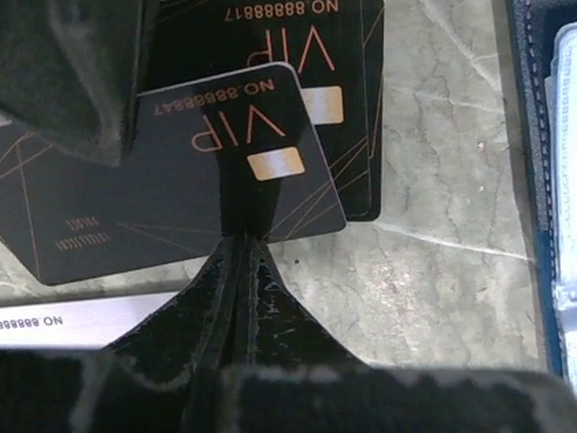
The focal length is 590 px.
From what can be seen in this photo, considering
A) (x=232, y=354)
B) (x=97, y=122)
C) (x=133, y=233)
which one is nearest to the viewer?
(x=232, y=354)

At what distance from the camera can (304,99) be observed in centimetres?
13.3

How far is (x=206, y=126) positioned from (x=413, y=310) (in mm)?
72

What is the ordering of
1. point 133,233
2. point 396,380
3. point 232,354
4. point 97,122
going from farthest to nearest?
point 133,233, point 97,122, point 232,354, point 396,380

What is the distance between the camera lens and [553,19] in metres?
0.118

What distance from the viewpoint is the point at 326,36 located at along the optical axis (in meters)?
0.127

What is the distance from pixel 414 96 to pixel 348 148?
0.062ft

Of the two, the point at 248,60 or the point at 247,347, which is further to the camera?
the point at 248,60

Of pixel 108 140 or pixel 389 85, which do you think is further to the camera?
pixel 389 85

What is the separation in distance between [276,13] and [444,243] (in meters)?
0.069

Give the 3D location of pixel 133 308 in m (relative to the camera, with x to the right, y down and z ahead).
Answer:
(-0.043, 0.025, 0.162)

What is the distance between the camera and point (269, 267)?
0.120 meters

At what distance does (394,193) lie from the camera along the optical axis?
0.143 meters

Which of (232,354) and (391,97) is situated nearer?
(232,354)

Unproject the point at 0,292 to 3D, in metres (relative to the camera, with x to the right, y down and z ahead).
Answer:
(-0.081, 0.021, 0.166)

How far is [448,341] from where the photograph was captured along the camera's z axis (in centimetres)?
16.0

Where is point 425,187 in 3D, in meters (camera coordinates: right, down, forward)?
(0.033, -0.007, 0.142)

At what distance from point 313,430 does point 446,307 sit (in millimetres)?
130

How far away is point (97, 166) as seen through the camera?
142 mm

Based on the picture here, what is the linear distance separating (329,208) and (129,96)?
6.0 cm

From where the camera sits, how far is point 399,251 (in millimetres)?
150

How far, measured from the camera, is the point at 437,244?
0.486 ft
